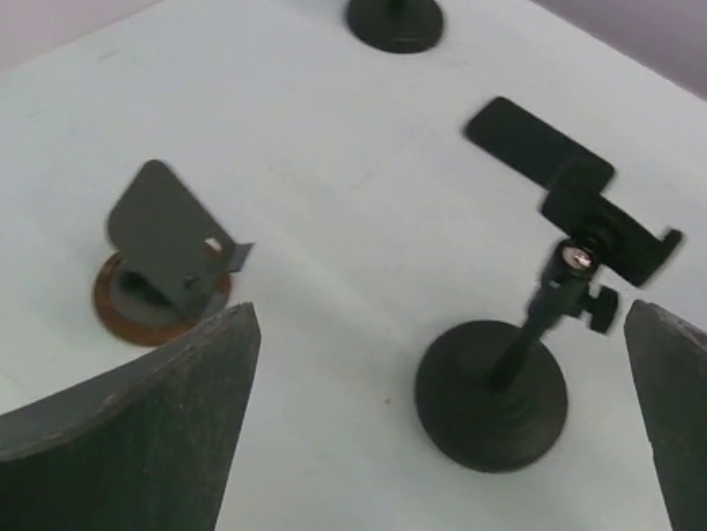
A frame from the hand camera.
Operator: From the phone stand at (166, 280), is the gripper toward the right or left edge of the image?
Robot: right
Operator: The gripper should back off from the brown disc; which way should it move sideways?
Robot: right
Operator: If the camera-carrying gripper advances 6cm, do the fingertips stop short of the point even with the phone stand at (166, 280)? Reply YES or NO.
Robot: YES.
